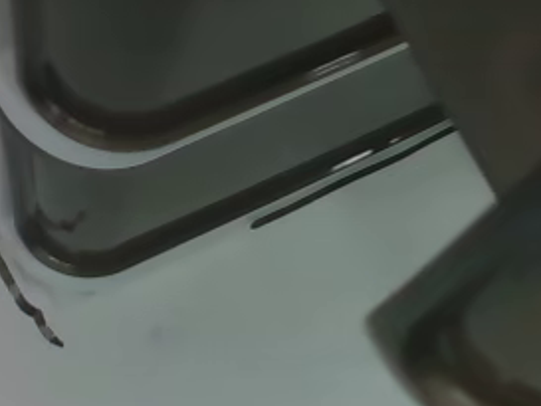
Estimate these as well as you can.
Which object lies further away from the lens, the point at <220, 319> or the point at <42, 68>?

The point at <220, 319> lies farther out.

Is the point at <240, 381> more distant from the camera than 100 millimeters? Write 1 for yes and 0 for no.

1

Please report the distance between the lens and the point at <442, 212>.

313 millimeters from the camera.

distance camera the point at <119, 302>

303 millimeters or so.

Need depth of the point at <187, 286> from the camera.

I'd say 306 millimeters.

please estimate depth for the point at <230, 274>

Approximately 307 millimeters.

